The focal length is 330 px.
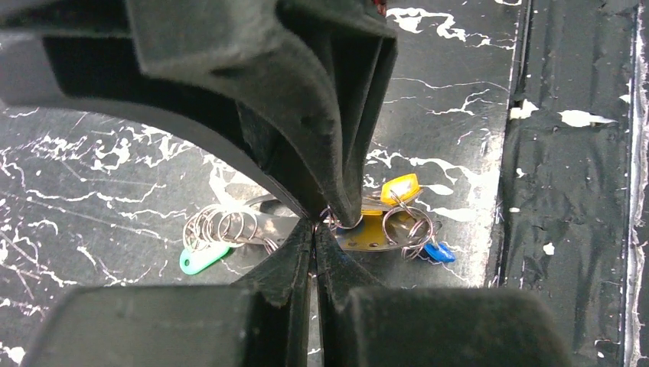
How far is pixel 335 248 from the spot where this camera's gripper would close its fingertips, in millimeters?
45

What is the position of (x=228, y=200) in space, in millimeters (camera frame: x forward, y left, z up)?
(265, 72, -11)

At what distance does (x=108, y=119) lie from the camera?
1.058 ft

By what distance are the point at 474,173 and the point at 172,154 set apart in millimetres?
245

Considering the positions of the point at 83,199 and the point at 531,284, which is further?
the point at 83,199

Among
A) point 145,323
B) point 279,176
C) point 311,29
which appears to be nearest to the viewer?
point 145,323

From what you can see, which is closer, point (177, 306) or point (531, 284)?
point (177, 306)

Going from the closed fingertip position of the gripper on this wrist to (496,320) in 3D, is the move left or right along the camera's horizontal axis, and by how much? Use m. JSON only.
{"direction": "right", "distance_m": 0.019}

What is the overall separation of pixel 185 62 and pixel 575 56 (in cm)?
28.0

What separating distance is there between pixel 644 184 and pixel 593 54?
95 millimetres

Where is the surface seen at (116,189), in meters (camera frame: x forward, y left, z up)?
(0.298, 0.183, -0.002)

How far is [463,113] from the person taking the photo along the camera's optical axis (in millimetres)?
236

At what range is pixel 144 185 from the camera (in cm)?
29.1

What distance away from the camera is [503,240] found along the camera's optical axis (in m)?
0.211

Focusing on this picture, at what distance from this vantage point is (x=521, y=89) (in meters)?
0.232

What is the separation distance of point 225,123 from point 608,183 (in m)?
0.236

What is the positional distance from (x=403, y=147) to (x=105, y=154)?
0.275 m

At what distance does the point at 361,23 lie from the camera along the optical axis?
3.09 inches

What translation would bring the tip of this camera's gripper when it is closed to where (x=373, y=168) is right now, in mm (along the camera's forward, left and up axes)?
(93, -42, 31)

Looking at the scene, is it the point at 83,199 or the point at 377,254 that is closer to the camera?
the point at 377,254

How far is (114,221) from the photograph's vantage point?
28.9 cm

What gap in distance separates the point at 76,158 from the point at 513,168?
0.382 m

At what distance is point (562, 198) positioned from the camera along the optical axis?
208 millimetres

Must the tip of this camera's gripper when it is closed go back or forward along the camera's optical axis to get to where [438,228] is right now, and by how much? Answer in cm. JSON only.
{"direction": "forward", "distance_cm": 6.9}

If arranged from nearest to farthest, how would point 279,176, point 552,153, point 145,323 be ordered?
1. point 145,323
2. point 279,176
3. point 552,153

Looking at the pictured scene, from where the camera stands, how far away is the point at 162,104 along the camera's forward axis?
0.234 feet

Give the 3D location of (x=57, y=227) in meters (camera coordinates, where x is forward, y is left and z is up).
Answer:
(0.304, 0.243, -0.038)
